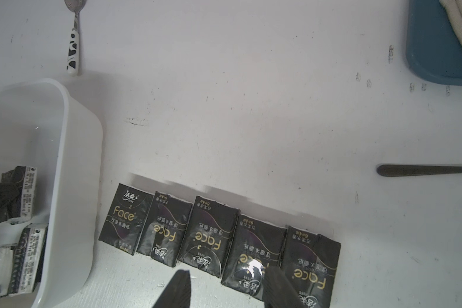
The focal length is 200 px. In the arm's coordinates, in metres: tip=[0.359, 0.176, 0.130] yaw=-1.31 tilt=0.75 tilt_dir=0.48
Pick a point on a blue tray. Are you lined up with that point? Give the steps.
Blue tray: pixel (430, 54)
Where the gripper would land if it went straight down: (235, 247)
Error right in the image: about 0.197 m
Error up in the image: about 0.171 m
Image right, in the arm's axes = (cos(yaw), sin(yaw)) = (cos(-1.31), sin(-1.31)) = (0.258, -0.966)
Image up, in the arm's axes = (-sin(yaw), cos(yaw)) = (0.966, 0.258)
Move = error right * image right + error up * image up = 0.197 * (0.258, -0.966) + 0.171 * (0.966, 0.258) = (0.216, -0.146) m
Goal = tip + move = (0.359, 0.176) + (0.216, -0.146) = (0.575, 0.030) m
Distance to move = sqrt(0.216^2 + (-0.146)^2) = 0.261 m
Lined up (within 0.02 m)? 0.261 >= 0.02, so no
